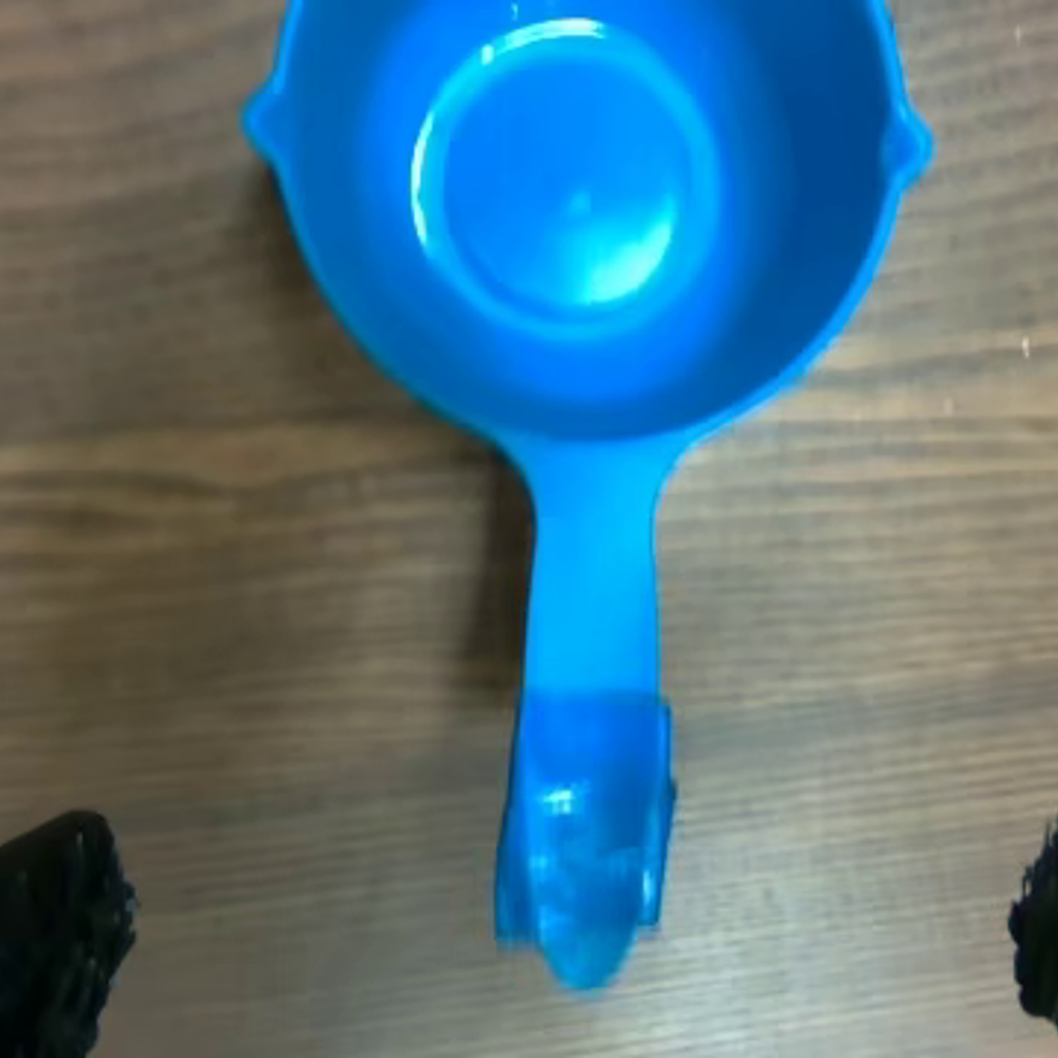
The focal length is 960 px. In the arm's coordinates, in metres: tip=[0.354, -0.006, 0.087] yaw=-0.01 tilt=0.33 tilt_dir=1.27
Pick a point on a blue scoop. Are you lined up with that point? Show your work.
Blue scoop: at (595, 177)
Spot straight below the gripper: (556, 711)
Error right in the image: about 0.008 m
Error up in the image: about 0.086 m
Image right, in the arm's axes = (cos(yaw), sin(yaw)) = (cos(-0.01), sin(-0.01)) = (1.000, -0.010)
Image up, in the arm's axes = (-sin(yaw), cos(yaw)) = (0.010, 1.000)
Move = error right * image right + error up * image up = 0.008 * (1.000, -0.010) + 0.086 * (0.010, 1.000) = (0.009, 0.086) m
Target = tip + move = (0.354, -0.006) + (0.009, 0.086) = (0.363, 0.080) m
Length of the move = sqrt(0.009^2 + 0.086^2) = 0.086 m
Lined up (within 0.02 m)? 0.086 >= 0.02, so no
